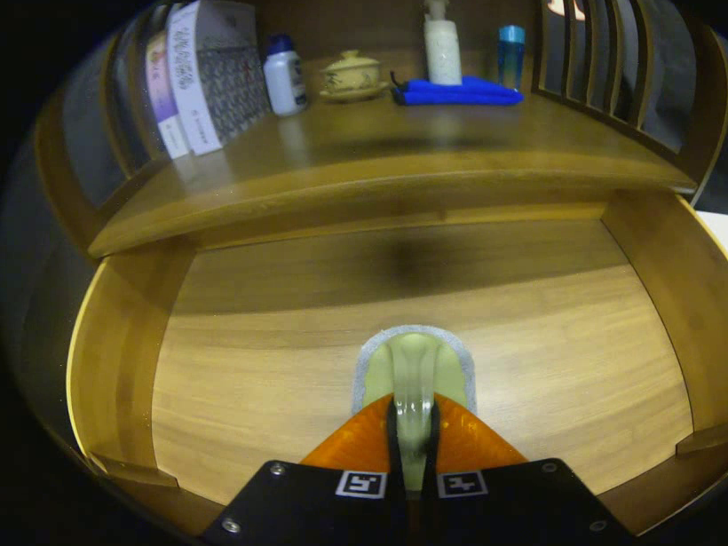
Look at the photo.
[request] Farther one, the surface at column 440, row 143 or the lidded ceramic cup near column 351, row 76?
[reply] lidded ceramic cup near column 351, row 76
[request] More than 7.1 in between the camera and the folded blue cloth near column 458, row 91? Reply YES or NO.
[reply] YES
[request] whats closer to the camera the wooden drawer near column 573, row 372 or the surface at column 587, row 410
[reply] surface at column 587, row 410
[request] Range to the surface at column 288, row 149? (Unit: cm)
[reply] 20.2
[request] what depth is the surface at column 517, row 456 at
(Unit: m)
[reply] 0.068
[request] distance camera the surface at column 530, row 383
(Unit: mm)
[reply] 159
